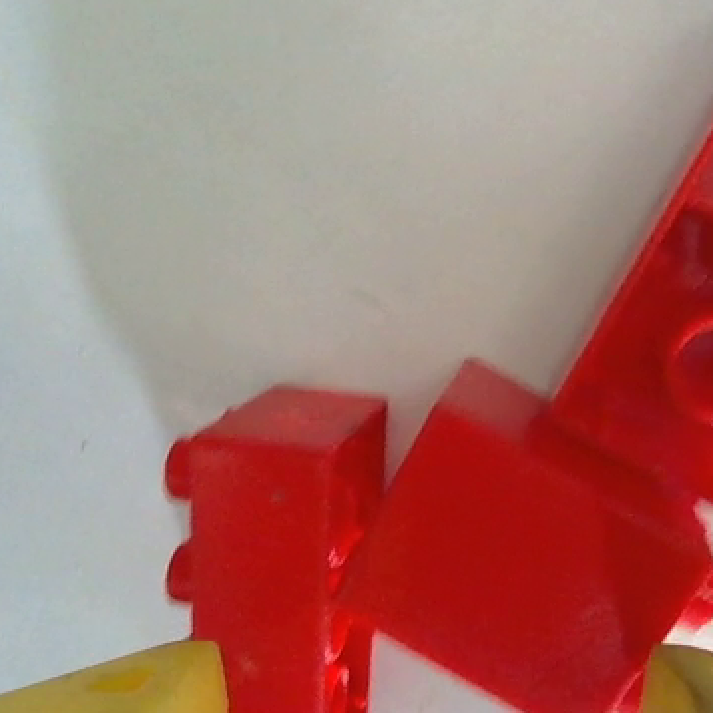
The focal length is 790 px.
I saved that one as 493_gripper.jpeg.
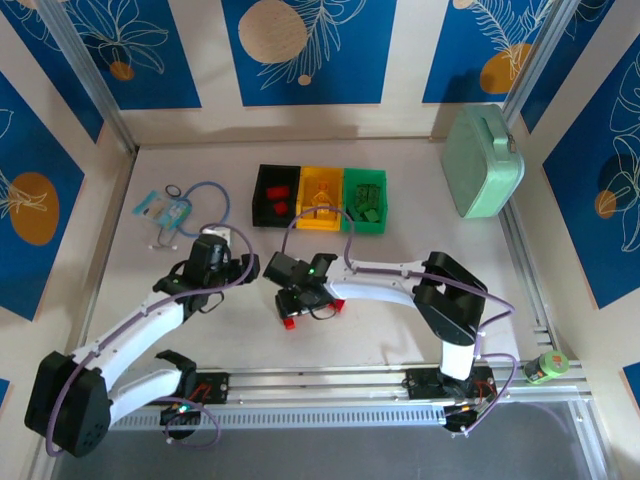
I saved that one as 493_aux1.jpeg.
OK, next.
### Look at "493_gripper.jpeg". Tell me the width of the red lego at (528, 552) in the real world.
1.5 inches.

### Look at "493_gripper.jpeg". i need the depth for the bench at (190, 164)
4.9 inches.

